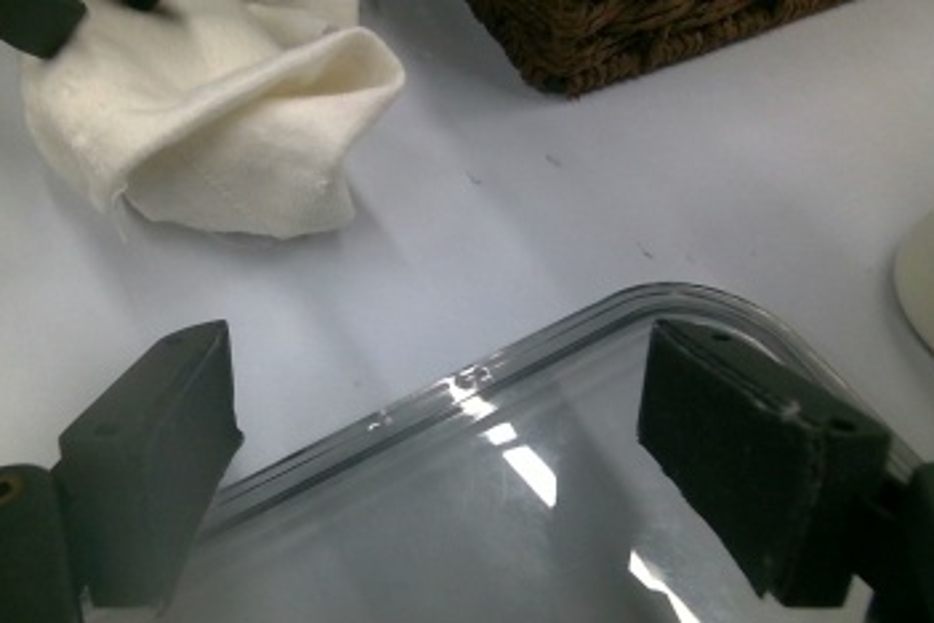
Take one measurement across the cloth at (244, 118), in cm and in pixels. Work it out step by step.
True size ≈ 7.2 cm
Endpoints: (27, 118), (373, 118)
Apparent size = 373 − 27 = 346 px
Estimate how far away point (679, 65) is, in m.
0.171
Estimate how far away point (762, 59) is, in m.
0.171
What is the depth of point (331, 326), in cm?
13.5
